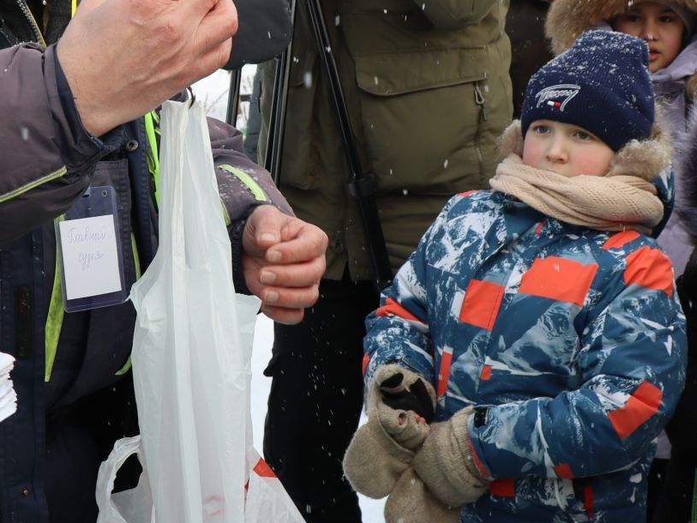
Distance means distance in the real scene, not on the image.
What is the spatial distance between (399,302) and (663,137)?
0.64m

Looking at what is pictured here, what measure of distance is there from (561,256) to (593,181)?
15 cm

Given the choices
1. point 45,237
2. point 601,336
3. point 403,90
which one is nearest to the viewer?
point 45,237

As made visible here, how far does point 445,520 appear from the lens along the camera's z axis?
7.33 ft

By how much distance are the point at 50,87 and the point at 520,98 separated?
8.46ft

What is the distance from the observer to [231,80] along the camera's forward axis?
2774mm

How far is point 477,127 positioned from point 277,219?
1.26 metres

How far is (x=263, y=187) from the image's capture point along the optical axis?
5.81 feet

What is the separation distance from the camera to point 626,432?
2.09 metres

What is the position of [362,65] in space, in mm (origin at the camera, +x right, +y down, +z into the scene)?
(31, -453, 2731)

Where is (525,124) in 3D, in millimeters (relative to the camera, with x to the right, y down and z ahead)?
(366, -285, 2470)

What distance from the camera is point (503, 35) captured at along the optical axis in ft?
9.46

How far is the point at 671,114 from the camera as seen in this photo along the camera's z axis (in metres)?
2.97

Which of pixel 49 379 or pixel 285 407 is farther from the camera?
pixel 285 407

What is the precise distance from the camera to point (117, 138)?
1201 mm

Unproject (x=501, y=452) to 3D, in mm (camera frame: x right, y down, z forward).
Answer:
(272, 338, 2120)

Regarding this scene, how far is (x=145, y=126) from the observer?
5.14 feet

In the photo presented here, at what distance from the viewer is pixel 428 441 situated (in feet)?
7.22

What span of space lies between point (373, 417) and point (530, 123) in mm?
692

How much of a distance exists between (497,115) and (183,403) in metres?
1.74

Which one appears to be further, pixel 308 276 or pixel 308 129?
pixel 308 129

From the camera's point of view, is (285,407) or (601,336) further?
(285,407)

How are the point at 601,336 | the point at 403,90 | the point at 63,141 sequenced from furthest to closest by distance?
the point at 403,90
the point at 601,336
the point at 63,141
